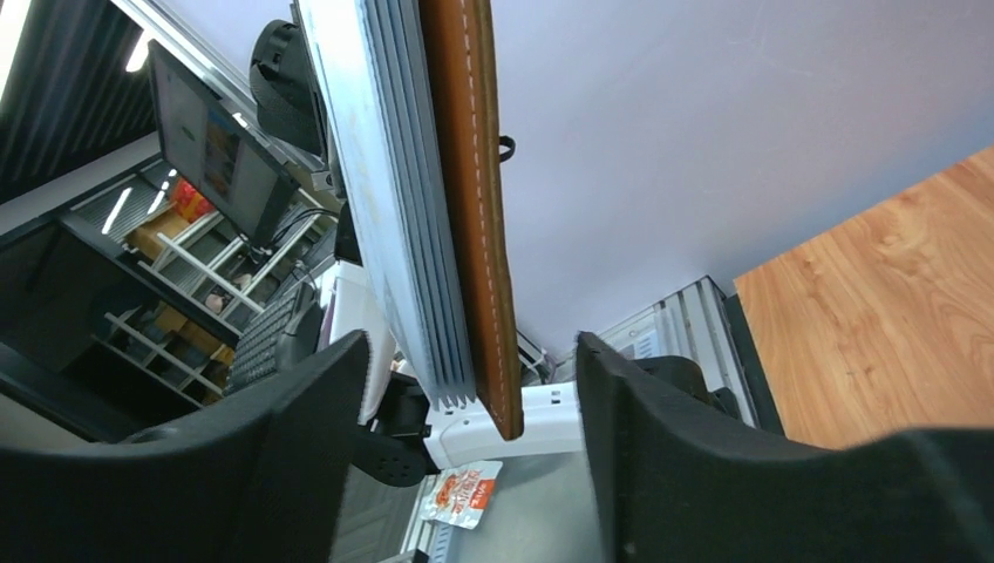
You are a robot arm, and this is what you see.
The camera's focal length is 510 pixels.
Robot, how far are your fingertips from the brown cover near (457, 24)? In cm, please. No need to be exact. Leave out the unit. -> 9
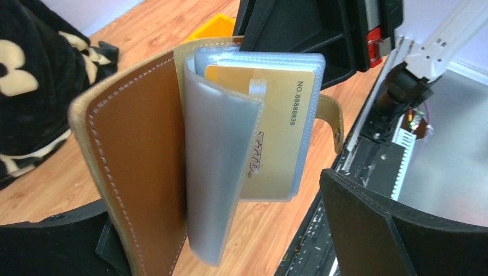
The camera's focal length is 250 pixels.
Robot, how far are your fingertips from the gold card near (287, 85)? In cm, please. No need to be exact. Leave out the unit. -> 6
